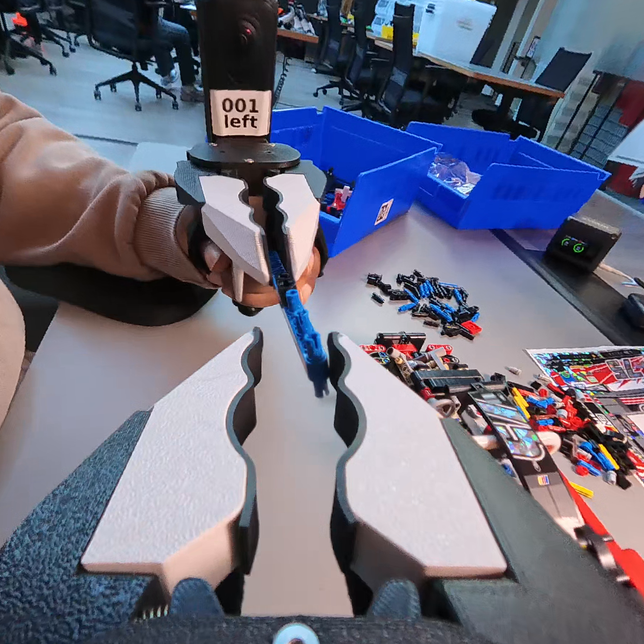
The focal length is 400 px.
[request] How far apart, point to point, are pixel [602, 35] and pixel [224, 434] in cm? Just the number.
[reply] 634.0
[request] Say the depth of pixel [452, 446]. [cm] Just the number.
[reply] 8.5
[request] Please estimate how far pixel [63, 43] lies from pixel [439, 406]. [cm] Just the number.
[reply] 604.5
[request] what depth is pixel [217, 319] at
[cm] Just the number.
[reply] 35.9
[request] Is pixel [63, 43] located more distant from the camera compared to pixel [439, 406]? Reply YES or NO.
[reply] YES
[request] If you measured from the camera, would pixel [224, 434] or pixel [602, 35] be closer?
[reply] pixel [224, 434]
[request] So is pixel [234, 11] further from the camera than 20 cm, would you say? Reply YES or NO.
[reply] YES
